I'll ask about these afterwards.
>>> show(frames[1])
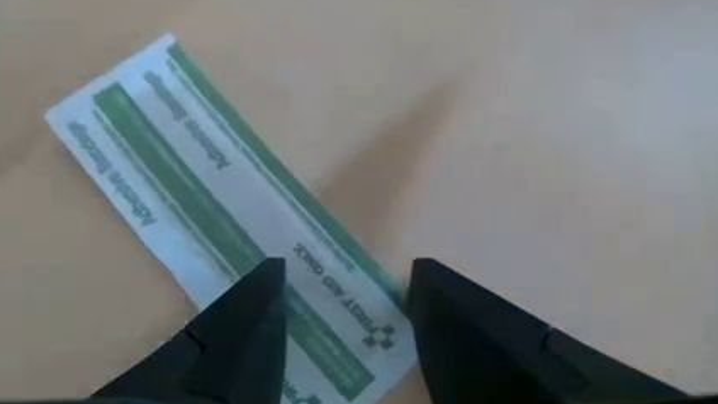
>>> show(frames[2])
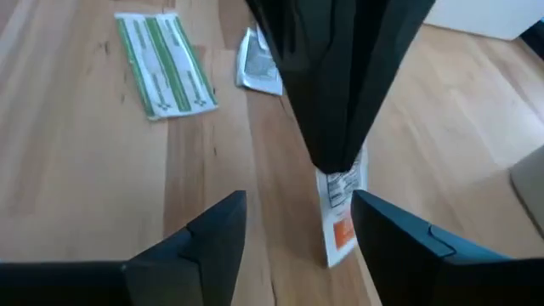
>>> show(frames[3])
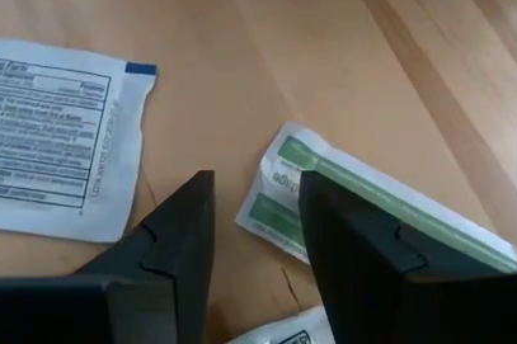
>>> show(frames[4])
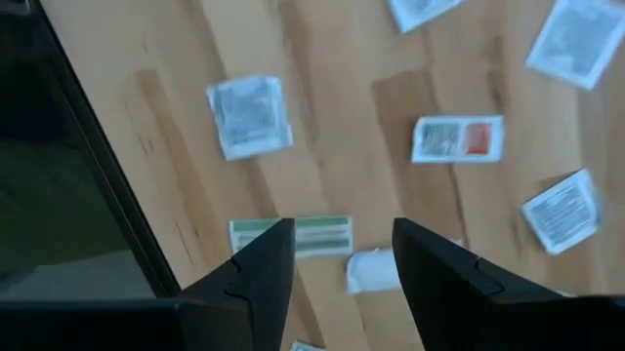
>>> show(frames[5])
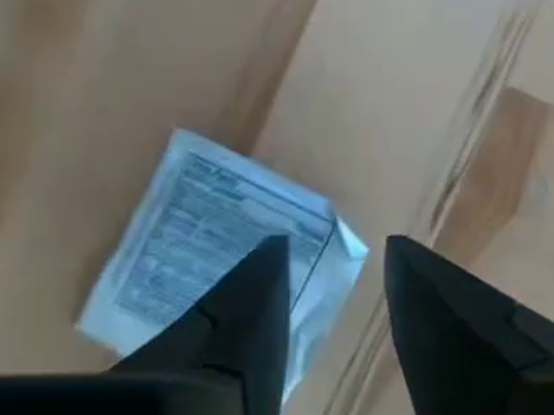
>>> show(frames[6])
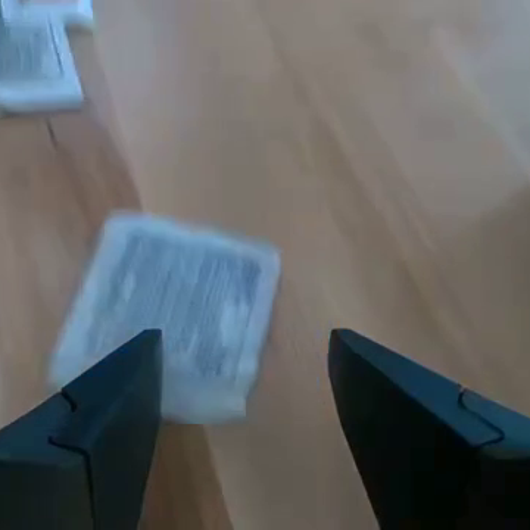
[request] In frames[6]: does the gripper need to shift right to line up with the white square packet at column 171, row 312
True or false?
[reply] False
